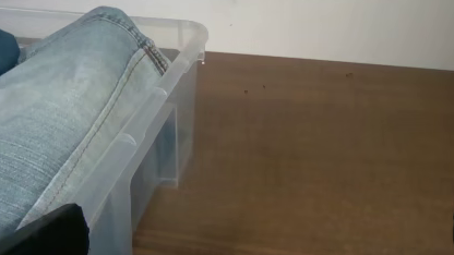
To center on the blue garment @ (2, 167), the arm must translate left.
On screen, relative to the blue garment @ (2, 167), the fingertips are lower.
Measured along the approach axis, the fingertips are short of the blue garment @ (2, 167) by 8 cm.
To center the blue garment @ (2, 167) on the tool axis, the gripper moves 13 cm left and 4 cm down.
